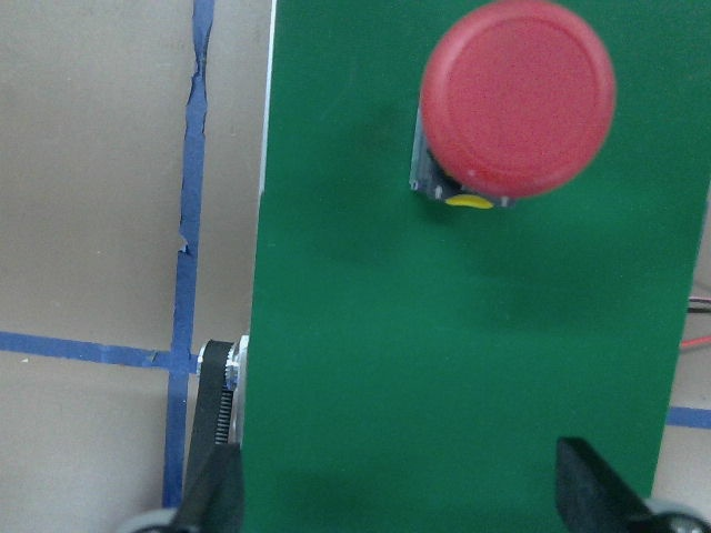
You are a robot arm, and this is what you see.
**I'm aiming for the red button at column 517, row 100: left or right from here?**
Right

